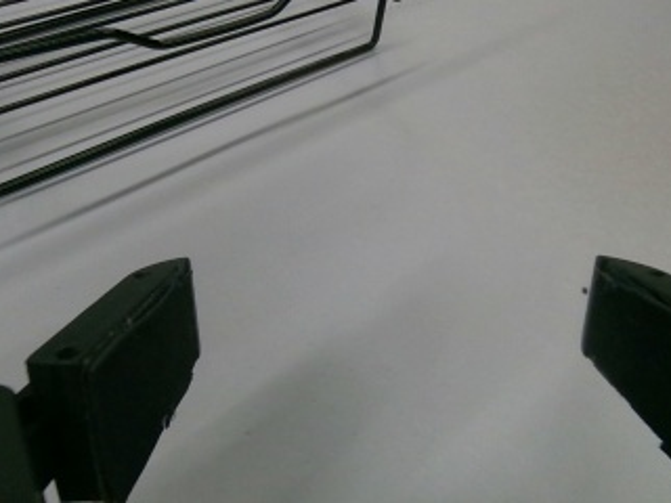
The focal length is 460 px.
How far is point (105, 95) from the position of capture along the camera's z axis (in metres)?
0.217

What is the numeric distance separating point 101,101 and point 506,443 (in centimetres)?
22.1

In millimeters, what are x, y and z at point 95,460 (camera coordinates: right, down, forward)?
(-33, 28, 62)

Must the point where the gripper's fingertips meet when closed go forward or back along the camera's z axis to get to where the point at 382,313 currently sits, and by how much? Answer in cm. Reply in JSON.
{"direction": "forward", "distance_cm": 4.5}

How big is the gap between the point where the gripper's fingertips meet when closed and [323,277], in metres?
0.055

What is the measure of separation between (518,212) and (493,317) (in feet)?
0.175

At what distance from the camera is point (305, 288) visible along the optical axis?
16.3 centimetres

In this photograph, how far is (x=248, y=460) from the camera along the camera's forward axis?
12.9 centimetres

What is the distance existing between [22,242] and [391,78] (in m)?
0.183

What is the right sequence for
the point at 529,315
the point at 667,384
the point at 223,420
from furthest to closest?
the point at 529,315, the point at 223,420, the point at 667,384

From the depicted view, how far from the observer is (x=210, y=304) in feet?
0.515

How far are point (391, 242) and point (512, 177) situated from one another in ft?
0.226

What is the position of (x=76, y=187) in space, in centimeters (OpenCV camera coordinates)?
(-10.4, -2.6, 18.4)

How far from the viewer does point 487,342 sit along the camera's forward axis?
0.506 feet

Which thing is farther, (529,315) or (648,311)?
(529,315)

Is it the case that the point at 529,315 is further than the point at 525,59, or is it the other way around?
the point at 525,59

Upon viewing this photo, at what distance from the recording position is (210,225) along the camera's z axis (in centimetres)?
17.7

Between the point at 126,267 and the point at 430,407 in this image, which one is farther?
the point at 126,267

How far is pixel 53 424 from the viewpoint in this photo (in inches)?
2.41

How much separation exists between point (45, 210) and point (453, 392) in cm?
16.5

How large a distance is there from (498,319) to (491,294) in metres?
0.010

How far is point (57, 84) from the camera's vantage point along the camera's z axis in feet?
0.720

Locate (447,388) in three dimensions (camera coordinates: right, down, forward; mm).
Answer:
(36, 44, 144)

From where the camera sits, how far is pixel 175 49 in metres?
0.241

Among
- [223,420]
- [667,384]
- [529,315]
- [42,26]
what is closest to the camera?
[667,384]

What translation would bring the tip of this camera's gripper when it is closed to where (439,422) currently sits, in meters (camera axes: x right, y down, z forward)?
(0.020, 0.045, 0.025)

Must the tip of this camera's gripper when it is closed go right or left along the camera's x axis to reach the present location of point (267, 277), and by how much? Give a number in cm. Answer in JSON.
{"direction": "left", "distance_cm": 3.6}
